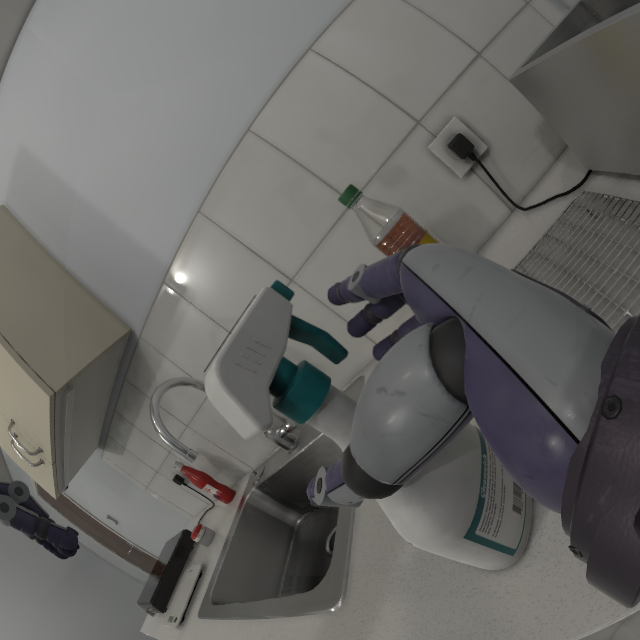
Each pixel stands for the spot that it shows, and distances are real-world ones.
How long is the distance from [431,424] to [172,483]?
1.376 meters

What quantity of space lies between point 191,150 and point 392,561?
0.773 metres

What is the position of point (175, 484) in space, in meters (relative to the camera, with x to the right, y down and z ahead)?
(-0.588, 0.669, 1.121)

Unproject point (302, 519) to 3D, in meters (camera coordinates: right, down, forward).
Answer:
(-0.051, 0.585, 0.833)

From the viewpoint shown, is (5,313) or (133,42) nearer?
(133,42)

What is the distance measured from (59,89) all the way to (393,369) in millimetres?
1072

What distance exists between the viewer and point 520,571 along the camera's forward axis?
16.3cm

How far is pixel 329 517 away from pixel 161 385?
52.9 centimetres

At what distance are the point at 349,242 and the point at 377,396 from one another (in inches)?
22.24

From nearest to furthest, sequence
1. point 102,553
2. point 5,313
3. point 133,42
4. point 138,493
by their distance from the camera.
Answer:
point 133,42 → point 5,313 → point 138,493 → point 102,553

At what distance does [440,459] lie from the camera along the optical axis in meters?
0.179

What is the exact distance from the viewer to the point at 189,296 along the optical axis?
72.9cm

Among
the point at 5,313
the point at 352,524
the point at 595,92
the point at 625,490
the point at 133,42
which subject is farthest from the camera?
the point at 5,313

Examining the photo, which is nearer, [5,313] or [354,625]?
[354,625]

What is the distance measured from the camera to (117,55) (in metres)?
0.488

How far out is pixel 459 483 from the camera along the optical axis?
171 millimetres

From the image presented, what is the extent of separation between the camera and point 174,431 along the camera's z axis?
3.145 feet

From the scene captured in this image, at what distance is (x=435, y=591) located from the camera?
0.211 m

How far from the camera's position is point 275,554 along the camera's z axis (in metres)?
0.726

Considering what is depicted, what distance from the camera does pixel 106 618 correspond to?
1.845 meters

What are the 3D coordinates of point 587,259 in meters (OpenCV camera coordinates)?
(0.303, -0.069, 0.278)

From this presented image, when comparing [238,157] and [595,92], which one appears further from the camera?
[238,157]

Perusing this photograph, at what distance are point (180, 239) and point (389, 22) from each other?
0.635 m
